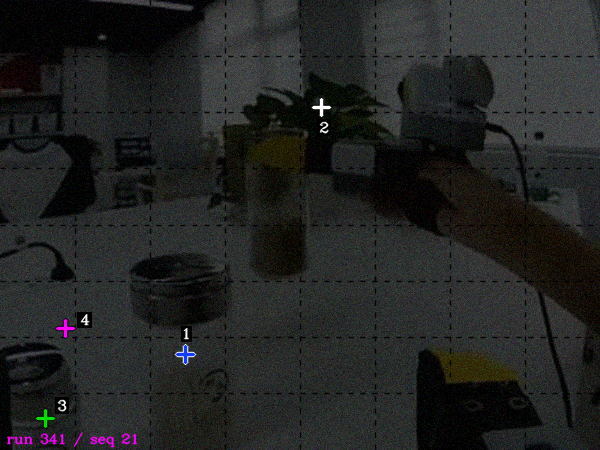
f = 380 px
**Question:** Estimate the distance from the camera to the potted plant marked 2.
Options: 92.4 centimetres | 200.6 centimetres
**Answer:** 92.4 centimetres

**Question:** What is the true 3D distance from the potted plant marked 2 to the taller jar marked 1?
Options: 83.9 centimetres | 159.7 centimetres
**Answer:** 83.9 centimetres

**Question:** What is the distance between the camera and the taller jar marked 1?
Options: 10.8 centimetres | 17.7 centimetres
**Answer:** 17.7 centimetres

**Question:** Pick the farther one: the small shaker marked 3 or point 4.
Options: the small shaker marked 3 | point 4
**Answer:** point 4

